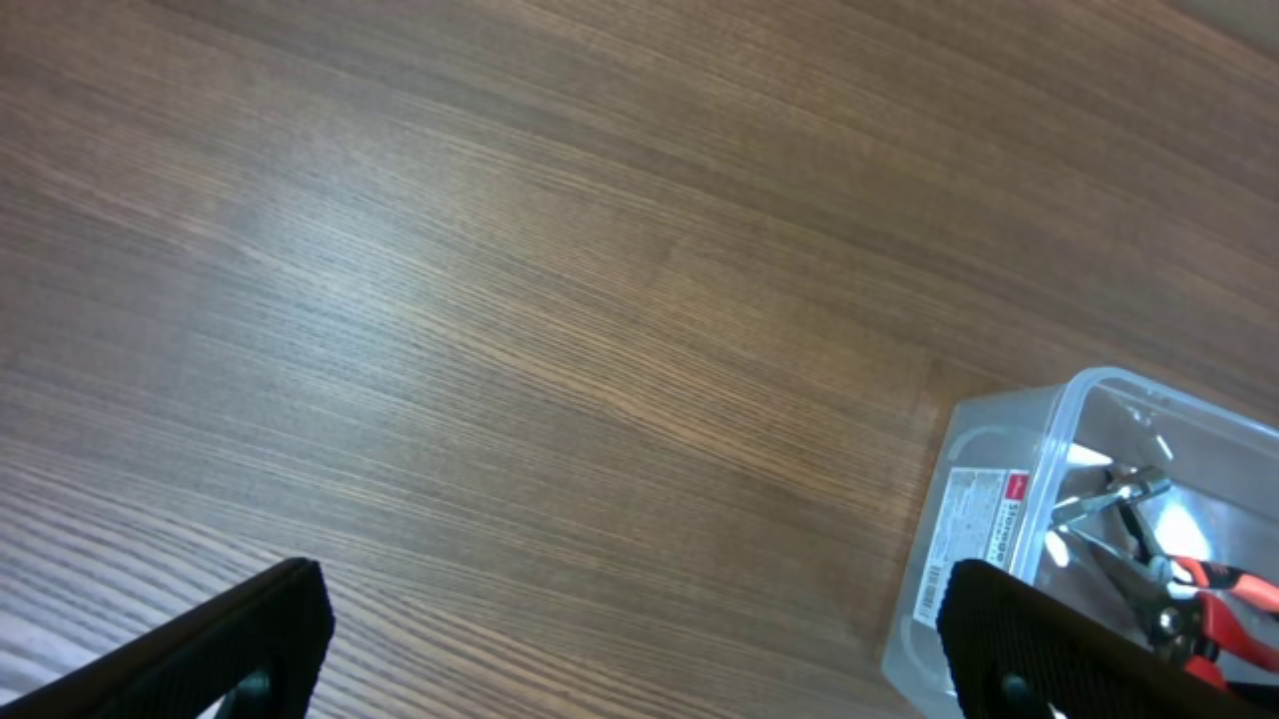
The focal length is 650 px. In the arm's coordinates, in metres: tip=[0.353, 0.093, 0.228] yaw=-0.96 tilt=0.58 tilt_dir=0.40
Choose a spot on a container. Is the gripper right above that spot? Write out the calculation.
Container: pixel (1032, 446)
Going straight down, the gripper lands at: (572, 477)
Gap right in the image ≈ 0.198 m
Gap up in the image ≈ 0.019 m
Image right, in the arm's axes = (cos(yaw), sin(yaw)) = (cos(-0.96), sin(-0.96)) = (0.574, -0.819)
Image up, in the arm's axes = (-sin(yaw), cos(yaw)) = (0.819, 0.574)
Move = gap right × image right + gap up × image up = 0.198 × (0.574, -0.819) + 0.019 × (0.819, 0.574) = (0.129, -0.151) m
Goal = tip + move = (0.353, 0.093) + (0.129, -0.151) = (0.482, -0.058) m
Distance to move = √(0.129² + (-0.151)²) = 0.199 m
Lined up (within 0.02 m)? 0.199 ≥ 0.02, so no
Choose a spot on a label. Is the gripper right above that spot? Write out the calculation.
Label: pixel (984, 500)
Going straight down, the gripper lands at: (572, 477)
Gap right in the image ≈ 0.191 m
Gap up in the image ≈ -0.007 m
Image right, in the arm's axes = (cos(yaw), sin(yaw)) = (cos(-0.96), sin(-0.96)) = (0.574, -0.819)
Image up, in the arm's axes = (-sin(yaw), cos(yaw)) = (0.819, 0.574)
Move = gap right × image right + gap up × image up = 0.191 × (0.574, -0.819) + (-0.007) × (0.819, 0.574) = (0.104, -0.160) m
Goal = tip + move = (0.353, 0.093) + (0.104, -0.160) = (0.457, -0.067) m
Distance to move = √(0.104² + (-0.160)²) = 0.191 m
Lined up (within 0.02 m)? 0.191 ≥ 0.02, so no
